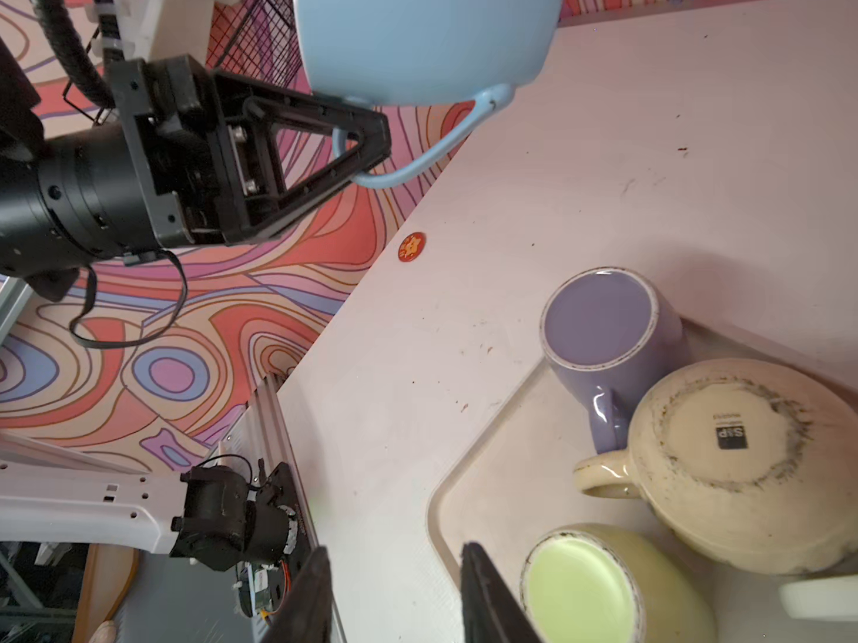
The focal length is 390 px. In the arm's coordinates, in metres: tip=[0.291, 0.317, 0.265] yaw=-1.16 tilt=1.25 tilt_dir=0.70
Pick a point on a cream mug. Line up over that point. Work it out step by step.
Cream mug: pixel (746, 478)
Where the gripper would land: (587, 617)
Error right in the image ≈ 0.080 m
Error up in the image ≈ 0.045 m
Image right, in the arm's axes = (cos(yaw), sin(yaw)) = (cos(-1.16), sin(-1.16)) = (0.399, -0.917)
Image up, in the arm's axes = (-sin(yaw), cos(yaw)) = (0.917, 0.399)
Move = error right × image right + error up × image up = 0.080 × (0.399, -0.917) + 0.045 × (0.917, 0.399) = (0.073, -0.055) m
New position = tip + move = (0.291, 0.317) + (0.073, -0.055) = (0.364, 0.262) m
Length of the move = √(0.073² + (-0.055)²) = 0.091 m
Lined up to begin with (within 0.02 m)? 0.091 ≥ 0.02, so no
